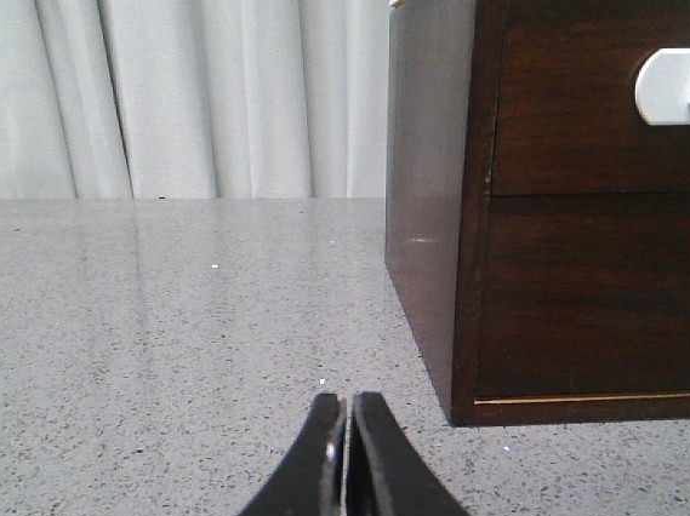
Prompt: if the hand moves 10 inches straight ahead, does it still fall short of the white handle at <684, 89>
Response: nope

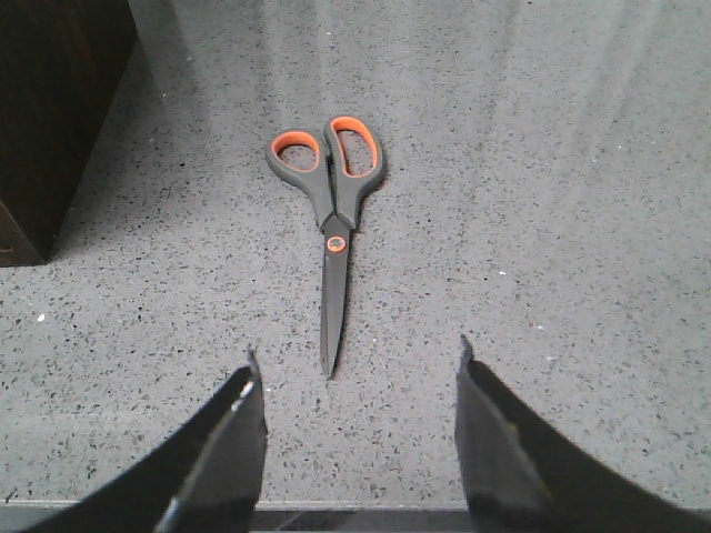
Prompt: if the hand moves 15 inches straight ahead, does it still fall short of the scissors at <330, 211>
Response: nope

